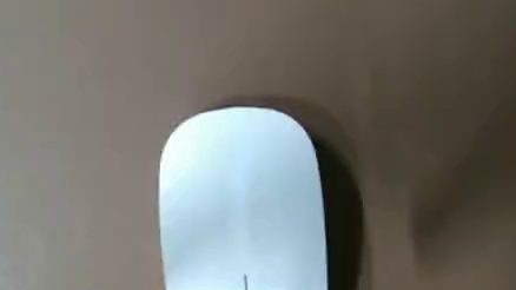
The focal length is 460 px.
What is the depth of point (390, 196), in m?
0.18
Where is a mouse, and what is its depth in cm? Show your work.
Position in the image: (240, 198)
Edge pixels: (161, 256), (326, 244)
Size in the image = √((326 − 161)² + (256 − 244)²) = 165 px
Physical size ≈ 5.9 cm
Distance = focal length × physical size / size in the image = 460 × 5.9 / 165 = 16.4 cm
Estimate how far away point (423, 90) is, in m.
0.17
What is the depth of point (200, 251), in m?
0.16
